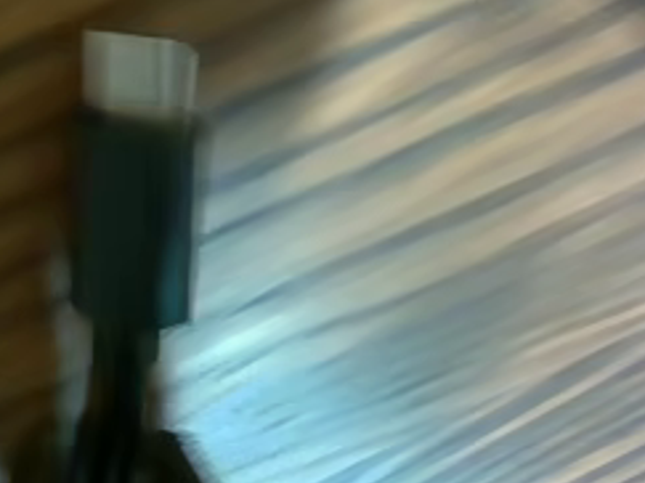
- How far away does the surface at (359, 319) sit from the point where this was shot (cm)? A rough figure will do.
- Approximately 10 cm.
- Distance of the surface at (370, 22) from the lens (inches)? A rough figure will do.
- About 3 in.
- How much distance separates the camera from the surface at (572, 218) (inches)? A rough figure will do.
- 4 in.
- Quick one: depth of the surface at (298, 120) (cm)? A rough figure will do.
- Estimated at 9 cm.
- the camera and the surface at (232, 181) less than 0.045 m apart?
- No
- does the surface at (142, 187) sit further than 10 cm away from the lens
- No
